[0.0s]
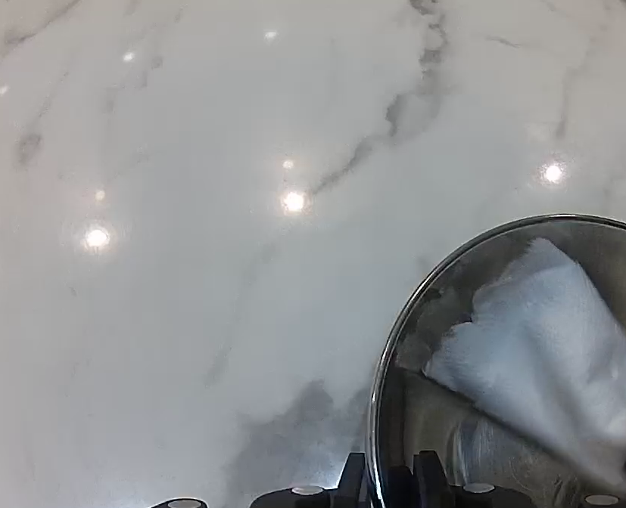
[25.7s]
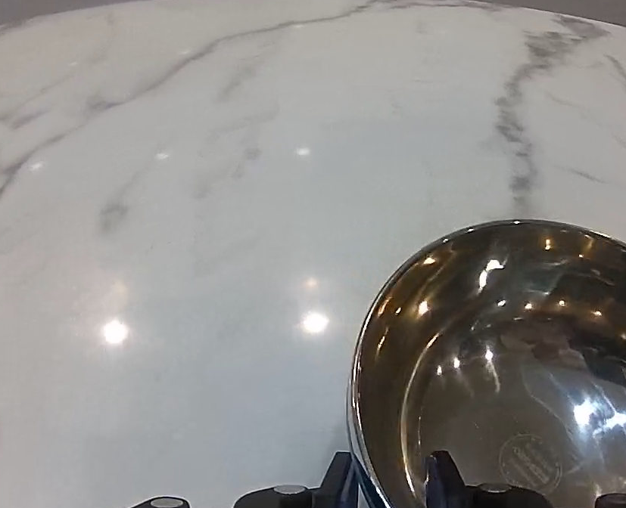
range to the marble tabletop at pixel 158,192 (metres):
0.280
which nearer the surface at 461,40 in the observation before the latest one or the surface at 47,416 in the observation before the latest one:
surface at 47,416 in the observation before the latest one
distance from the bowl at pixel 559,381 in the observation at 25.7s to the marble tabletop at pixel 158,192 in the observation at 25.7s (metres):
0.207
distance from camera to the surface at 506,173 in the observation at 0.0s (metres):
0.247
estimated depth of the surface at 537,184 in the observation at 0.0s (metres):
0.244
